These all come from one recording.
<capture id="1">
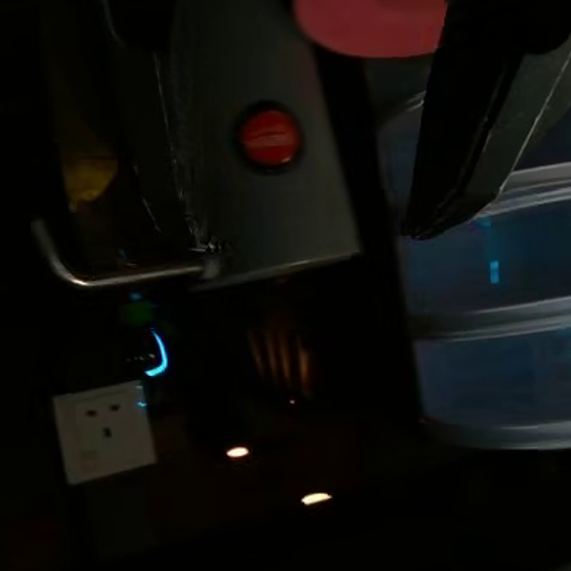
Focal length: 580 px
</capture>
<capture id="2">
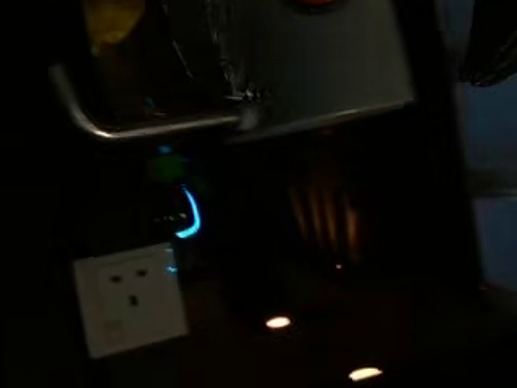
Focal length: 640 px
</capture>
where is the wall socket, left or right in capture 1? left
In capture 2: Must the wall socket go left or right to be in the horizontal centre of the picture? right
